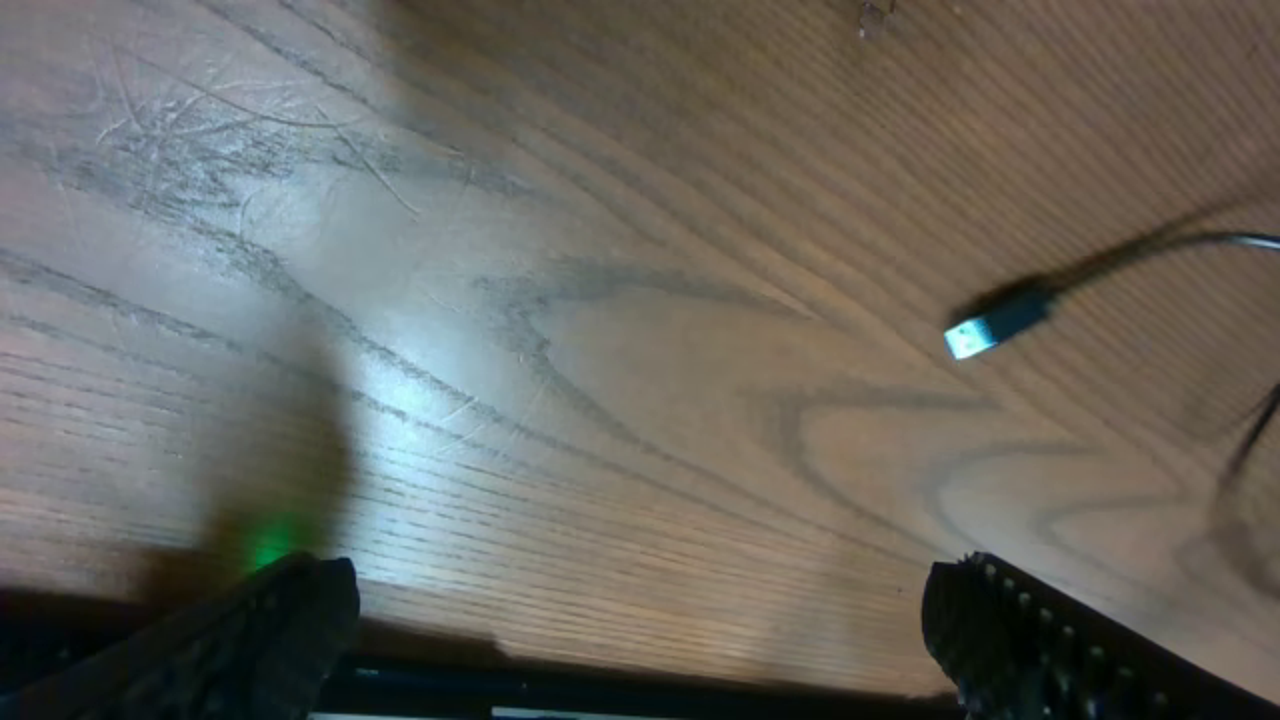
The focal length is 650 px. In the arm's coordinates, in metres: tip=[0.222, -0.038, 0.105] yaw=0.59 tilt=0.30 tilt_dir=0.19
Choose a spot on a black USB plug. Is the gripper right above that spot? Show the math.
Black USB plug: pixel (1011, 309)
Where the gripper would land: (533, 269)
Error right in the image ≈ 0.175 m
Error up in the image ≈ -0.034 m
Image right, in the arm's axes = (cos(yaw), sin(yaw)) = (cos(0.59), sin(0.59)) = (0.831, 0.556)
Image up, in the arm's axes = (-sin(yaw), cos(yaw)) = (-0.556, 0.831)
Move = error right · image right + error up · image up = 0.175 · (0.831, 0.556) + (-0.034) · (-0.556, 0.831) = (0.164, 0.069) m
New position = tip + move = (0.222, -0.038) + (0.164, 0.069) = (0.386, 0.031) m
Length of the move = √(0.164² + 0.069²) = 0.178 m
Lined up (within 0.02 m)? 0.178 ≥ 0.02, so no
